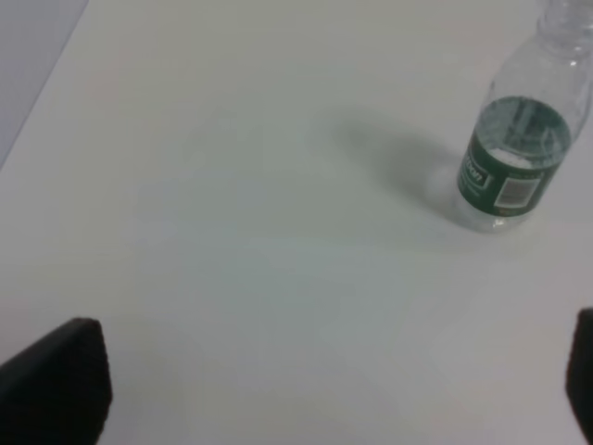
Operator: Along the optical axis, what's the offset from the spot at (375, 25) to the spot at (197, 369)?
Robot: Around -0.219 m
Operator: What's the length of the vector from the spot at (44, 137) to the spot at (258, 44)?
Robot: Around 0.226 m
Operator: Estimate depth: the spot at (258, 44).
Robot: Around 0.581 m
